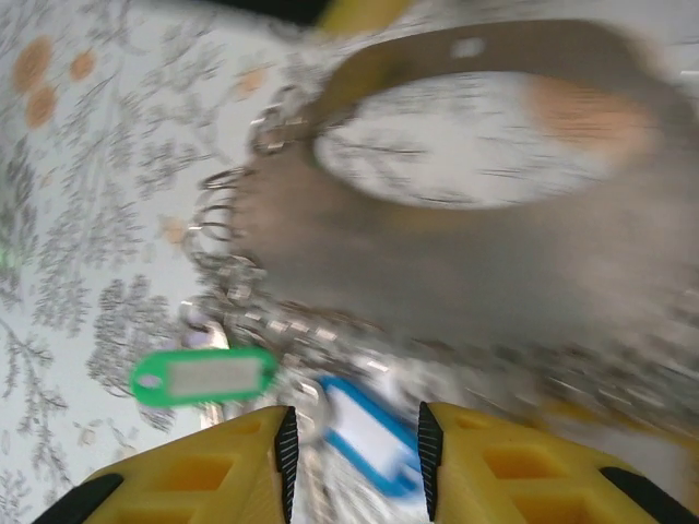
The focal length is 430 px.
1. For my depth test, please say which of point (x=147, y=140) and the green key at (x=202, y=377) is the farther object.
point (x=147, y=140)
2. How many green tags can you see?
Just one.
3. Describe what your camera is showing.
My yellow gripper fingers are near a green tag and a blue tag beside metal rings and a blurry grey-brown piece with a large oval opening, over a pale surface with a plant pattern.
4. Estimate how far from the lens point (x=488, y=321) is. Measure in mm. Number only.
133
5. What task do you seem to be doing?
I seem to be reaching for the tagged items among the metal rings with my gripper.
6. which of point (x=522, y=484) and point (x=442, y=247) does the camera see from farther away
point (x=442, y=247)
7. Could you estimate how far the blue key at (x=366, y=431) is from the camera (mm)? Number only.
140
